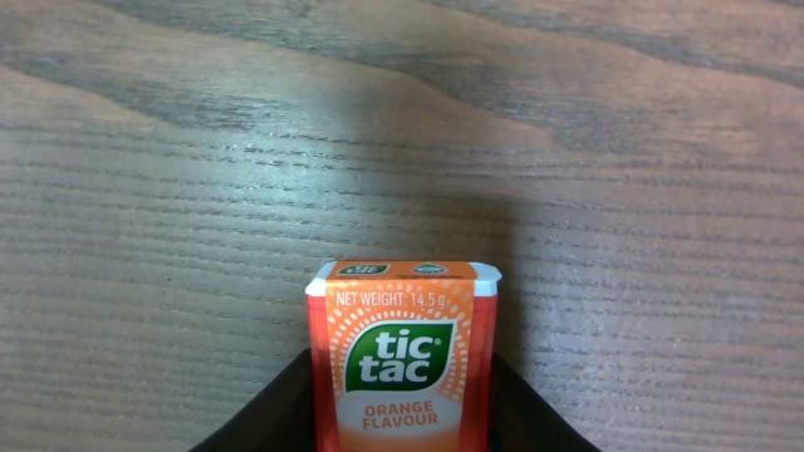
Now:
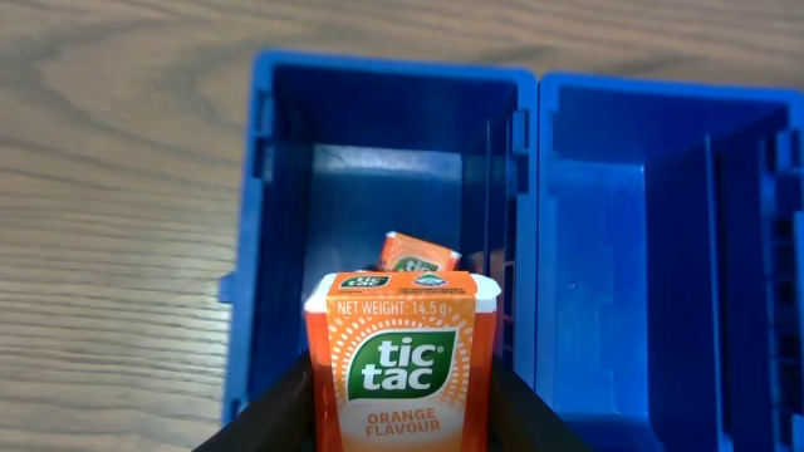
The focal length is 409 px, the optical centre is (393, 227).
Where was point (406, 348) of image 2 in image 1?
moved
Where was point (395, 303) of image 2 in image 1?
moved
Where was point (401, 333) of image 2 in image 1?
moved
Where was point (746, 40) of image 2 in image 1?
out of view
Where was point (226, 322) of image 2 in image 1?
out of view
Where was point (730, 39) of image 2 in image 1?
out of view
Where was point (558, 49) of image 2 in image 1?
out of view
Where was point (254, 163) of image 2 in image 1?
out of view
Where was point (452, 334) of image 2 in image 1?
moved
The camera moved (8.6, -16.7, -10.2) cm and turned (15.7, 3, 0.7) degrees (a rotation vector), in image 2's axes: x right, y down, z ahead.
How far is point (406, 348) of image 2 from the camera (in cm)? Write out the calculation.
Match in image 1: it moved, so can't triangulate
Depth by eye ≈ 7.2 cm
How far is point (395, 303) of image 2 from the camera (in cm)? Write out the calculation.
Match in image 1: it moved, so can't triangulate
Depth by eye ≈ 7.0 cm
